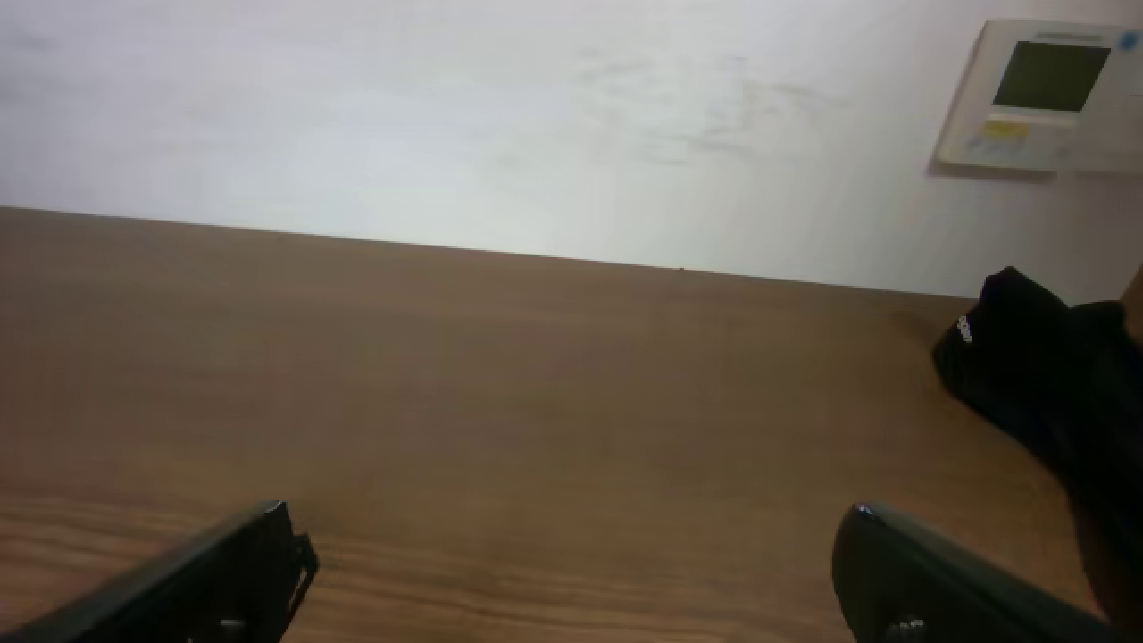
How far from the camera would you say the small screen at pixel [1040, 99] is?
A. 12.9 cm
B. 25.9 cm
C. 6.4 cm
D. 52.2 cm
D. 52.2 cm
How big is the small screen at pixel [1040, 99] along its longest side?
A. 13.9 cm
B. 8.0 cm
B. 8.0 cm
Not the length, the width: how wide is the small screen at pixel [1040, 99]?
A. 11.9 cm
B. 2.6 cm
C. 5.6 cm
C. 5.6 cm
